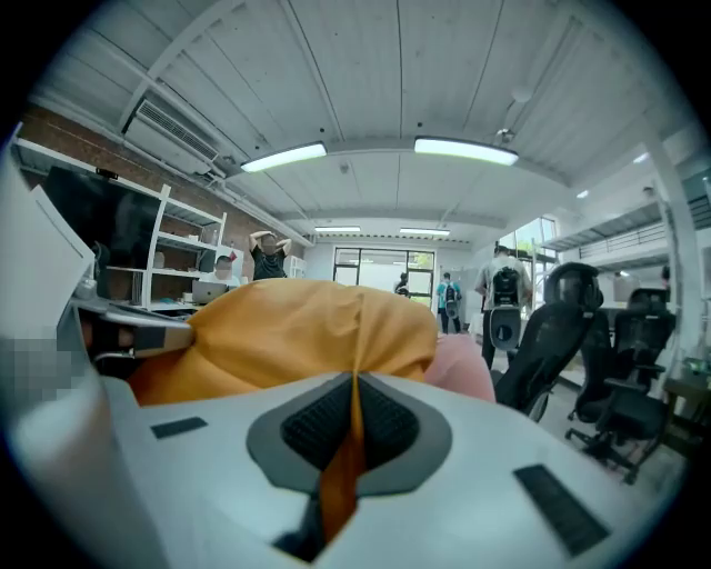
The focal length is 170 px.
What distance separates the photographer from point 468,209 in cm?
304.9

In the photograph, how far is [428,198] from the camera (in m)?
2.934

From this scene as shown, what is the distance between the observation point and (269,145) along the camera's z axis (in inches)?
68.31

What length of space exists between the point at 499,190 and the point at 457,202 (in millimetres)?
860

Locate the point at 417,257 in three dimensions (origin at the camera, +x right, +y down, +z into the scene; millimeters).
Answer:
(1819, -893, 4913)

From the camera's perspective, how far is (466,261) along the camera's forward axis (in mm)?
4654

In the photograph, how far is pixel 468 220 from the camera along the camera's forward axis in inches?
127.86

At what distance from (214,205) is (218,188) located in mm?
383

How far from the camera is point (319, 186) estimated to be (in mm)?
2830

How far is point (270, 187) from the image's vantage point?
2.781 meters

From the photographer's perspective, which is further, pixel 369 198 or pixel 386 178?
pixel 369 198

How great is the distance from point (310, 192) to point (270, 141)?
139.4 centimetres

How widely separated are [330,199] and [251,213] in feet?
5.597

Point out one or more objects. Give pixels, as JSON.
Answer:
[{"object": "orange cushion", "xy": [290, 328]}]

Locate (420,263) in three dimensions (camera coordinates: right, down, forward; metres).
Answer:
(1.915, -0.687, 4.896)

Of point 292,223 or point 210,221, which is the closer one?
point 210,221

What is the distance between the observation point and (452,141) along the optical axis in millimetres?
1219

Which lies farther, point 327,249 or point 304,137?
point 327,249
